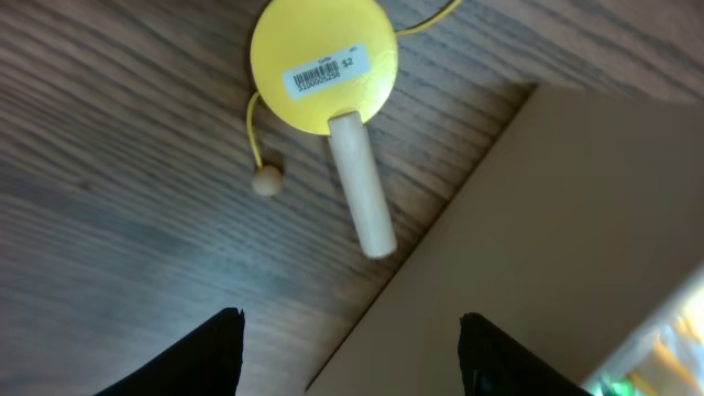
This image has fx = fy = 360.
forward distance from the fingertips along the approach axis to the pale wooden handle located at column 350, row 144: 5.6cm
the pale wooden handle located at column 350, row 144 vertical offset from gripper line, end-effector frame: 3.2cm up
